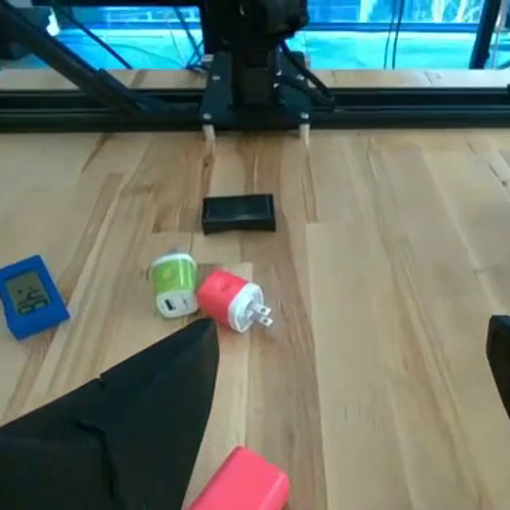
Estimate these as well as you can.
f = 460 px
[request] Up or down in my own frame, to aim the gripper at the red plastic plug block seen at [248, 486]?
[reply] Down
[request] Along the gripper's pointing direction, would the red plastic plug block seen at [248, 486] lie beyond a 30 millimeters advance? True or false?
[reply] True
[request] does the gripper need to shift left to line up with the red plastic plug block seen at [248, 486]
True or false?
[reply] True
